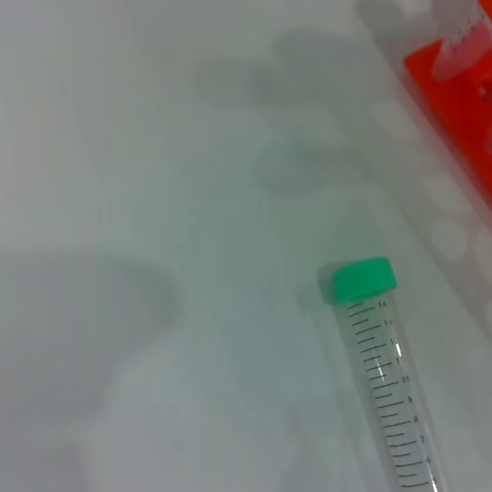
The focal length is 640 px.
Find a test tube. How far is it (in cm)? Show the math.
Pixel: (364, 284)
Edge pixels: (365, 392), (415, 379)
Span in the image = √((415 − 365)² + (392 − 379)²) = 52 px
True span ≈ 1.7 cm
Depth = focal length × true span / span in the image = 640 × 1.7 / 52 = 20.9 cm
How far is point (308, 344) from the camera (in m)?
0.21
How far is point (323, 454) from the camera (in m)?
0.20
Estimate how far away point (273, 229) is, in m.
0.22
